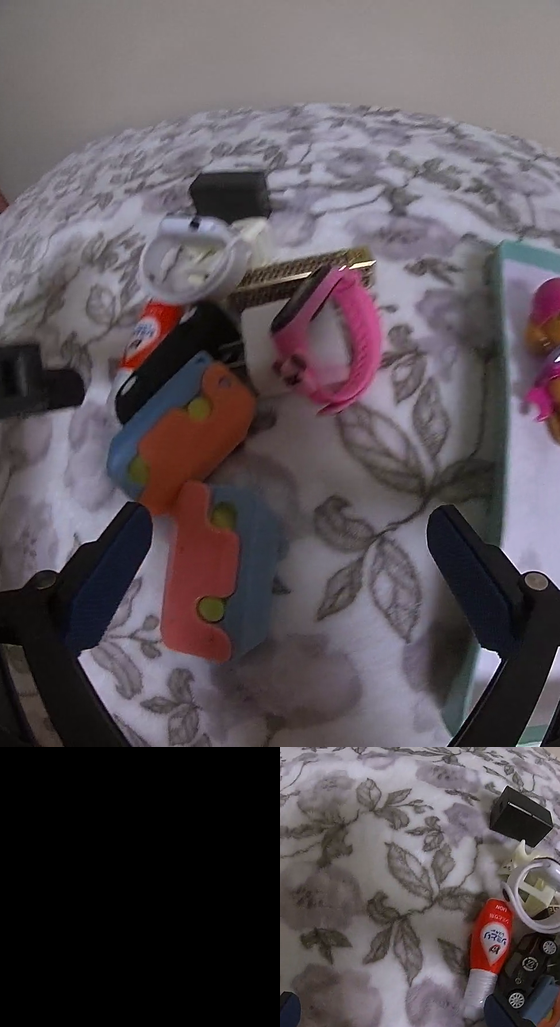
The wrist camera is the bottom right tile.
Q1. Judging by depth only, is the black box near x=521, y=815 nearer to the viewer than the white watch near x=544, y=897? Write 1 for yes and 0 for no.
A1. 0

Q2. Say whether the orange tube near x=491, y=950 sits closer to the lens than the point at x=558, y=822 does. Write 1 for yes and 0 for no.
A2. 1

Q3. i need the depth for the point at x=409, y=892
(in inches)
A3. The point at x=409, y=892 sits about 6.8 in away.

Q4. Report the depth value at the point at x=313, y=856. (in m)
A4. It's 0.177 m away.

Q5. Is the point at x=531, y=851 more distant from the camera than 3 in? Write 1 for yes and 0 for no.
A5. 1

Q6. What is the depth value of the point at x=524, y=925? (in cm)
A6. Somewhere near 17.6 cm.

